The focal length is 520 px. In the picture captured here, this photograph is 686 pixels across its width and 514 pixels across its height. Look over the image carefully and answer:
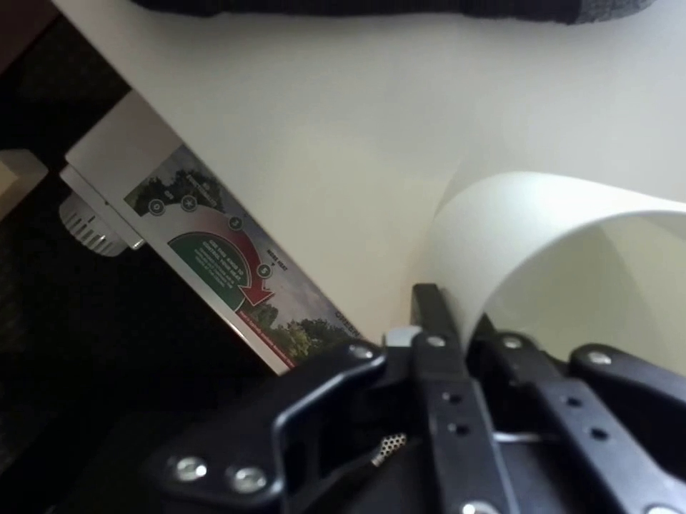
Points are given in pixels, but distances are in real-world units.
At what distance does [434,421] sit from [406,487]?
0.01 meters

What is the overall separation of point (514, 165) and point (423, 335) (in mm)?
117

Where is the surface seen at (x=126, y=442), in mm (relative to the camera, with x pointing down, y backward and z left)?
(403, -1143, 469)

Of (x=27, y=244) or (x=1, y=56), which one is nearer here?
(x=1, y=56)

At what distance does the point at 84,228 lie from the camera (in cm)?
40.9

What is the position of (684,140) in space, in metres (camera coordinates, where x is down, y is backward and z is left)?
(-0.049, -0.219, -0.144)

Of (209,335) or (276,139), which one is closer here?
(276,139)

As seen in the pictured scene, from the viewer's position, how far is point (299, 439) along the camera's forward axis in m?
0.10

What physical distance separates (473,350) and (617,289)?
0.293 ft

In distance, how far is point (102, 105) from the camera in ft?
3.11

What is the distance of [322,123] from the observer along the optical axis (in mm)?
212

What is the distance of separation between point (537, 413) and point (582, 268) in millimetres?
121

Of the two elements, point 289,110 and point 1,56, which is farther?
point 1,56

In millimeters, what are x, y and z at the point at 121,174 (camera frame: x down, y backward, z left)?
(-60, -384, 160)

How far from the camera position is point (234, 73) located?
0.21 meters

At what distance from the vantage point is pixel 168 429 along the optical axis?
3.748 ft

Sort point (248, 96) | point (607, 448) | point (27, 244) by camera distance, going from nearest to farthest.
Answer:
point (607, 448), point (248, 96), point (27, 244)

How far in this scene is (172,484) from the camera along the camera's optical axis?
8.1 centimetres

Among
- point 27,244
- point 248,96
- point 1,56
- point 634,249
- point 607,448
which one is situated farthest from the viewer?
point 27,244

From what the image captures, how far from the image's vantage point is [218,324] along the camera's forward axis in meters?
1.10

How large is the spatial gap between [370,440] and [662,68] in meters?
0.19

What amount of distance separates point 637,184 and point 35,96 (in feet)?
3.34

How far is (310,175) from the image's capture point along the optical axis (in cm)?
21.7
